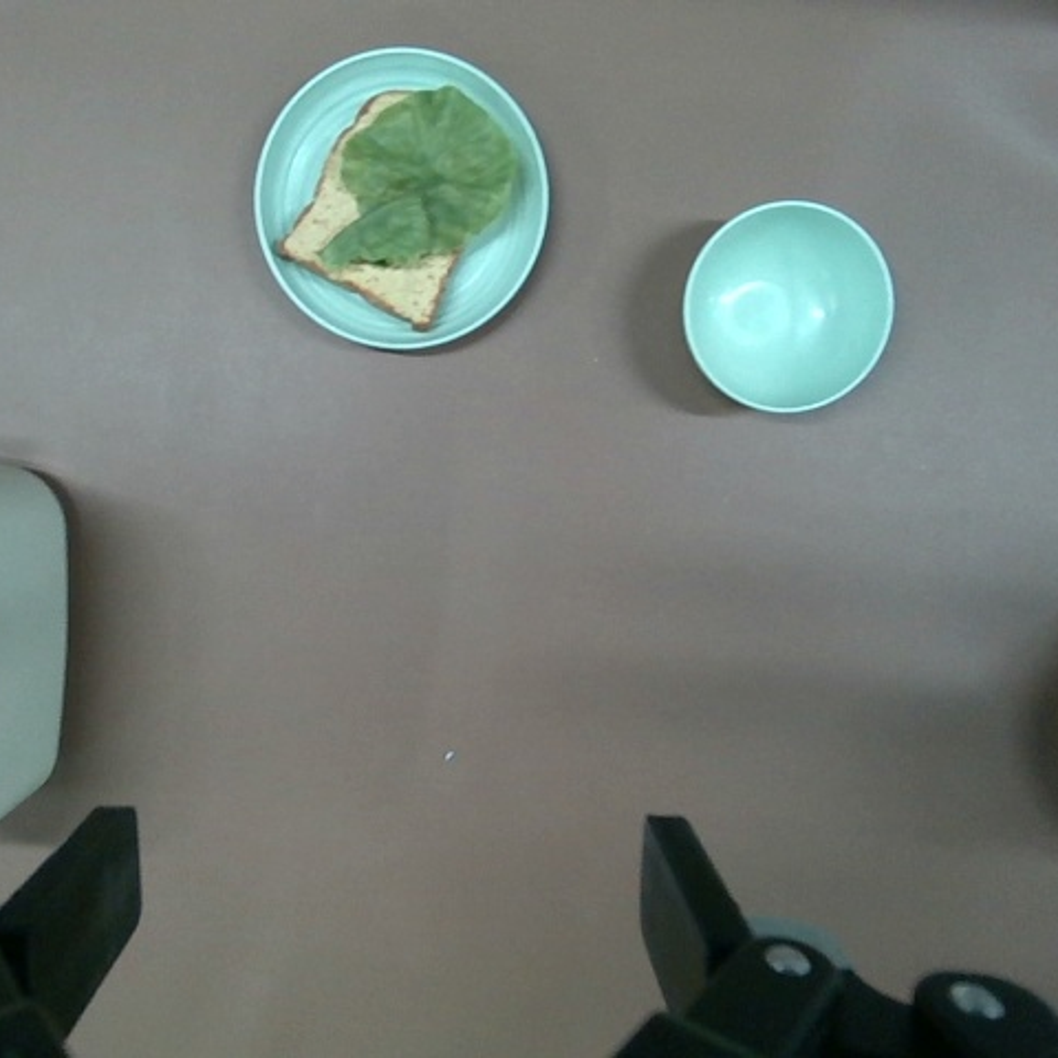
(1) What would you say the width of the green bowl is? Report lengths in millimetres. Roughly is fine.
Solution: 134 mm
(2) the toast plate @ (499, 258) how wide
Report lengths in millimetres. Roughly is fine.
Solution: 200 mm
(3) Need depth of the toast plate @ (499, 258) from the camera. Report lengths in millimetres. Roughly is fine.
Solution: 592 mm
